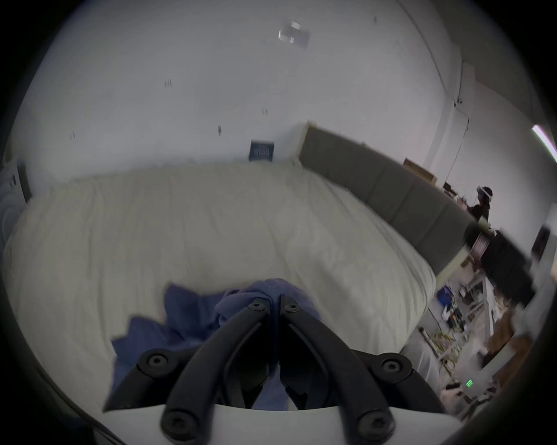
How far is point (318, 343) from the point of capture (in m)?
0.06

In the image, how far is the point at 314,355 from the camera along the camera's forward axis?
5.0cm

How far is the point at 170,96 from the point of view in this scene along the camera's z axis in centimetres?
45.7

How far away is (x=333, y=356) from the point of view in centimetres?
4.6

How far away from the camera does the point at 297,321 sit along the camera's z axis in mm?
72

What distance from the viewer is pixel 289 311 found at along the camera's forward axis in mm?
80

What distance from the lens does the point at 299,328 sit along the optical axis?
0.07 metres
